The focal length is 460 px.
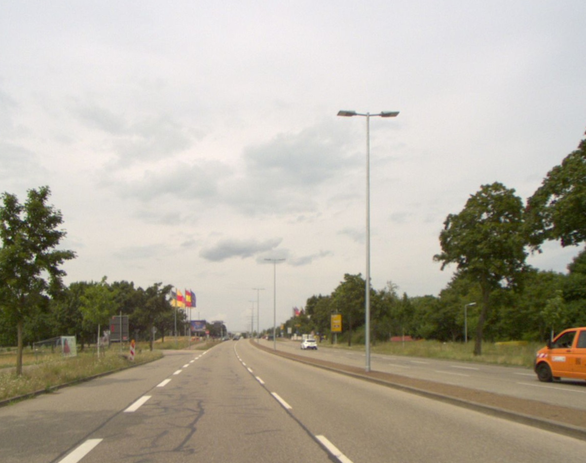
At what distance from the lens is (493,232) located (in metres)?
32.9

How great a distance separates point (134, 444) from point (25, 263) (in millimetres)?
9831

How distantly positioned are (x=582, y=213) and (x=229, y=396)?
22.3 metres

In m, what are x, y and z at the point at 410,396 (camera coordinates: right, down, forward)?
(2.98, 4.26, 11.94)

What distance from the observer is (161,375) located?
21290 millimetres

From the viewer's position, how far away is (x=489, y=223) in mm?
33661

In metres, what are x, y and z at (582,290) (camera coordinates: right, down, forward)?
(30.57, 7.04, 55.86)

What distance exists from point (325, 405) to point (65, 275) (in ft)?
36.0

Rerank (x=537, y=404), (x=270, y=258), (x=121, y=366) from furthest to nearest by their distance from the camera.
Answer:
1. (x=270, y=258)
2. (x=121, y=366)
3. (x=537, y=404)

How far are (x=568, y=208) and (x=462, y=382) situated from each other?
10.8 metres

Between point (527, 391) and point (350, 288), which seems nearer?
point (527, 391)

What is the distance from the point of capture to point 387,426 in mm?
8345

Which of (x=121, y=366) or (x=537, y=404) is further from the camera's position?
(x=121, y=366)

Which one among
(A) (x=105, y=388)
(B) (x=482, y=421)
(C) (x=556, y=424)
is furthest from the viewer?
(A) (x=105, y=388)

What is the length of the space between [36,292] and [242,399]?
27.0 feet

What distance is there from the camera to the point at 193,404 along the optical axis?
11.1 meters

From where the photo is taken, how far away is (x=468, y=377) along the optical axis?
763 inches

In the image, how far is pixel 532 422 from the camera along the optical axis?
809 centimetres

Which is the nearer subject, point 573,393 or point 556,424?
point 556,424

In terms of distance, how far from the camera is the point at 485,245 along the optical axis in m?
32.5

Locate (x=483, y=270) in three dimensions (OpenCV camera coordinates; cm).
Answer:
(1240, 293, 3386)

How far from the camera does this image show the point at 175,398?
1224cm

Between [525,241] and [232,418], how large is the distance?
2100 cm
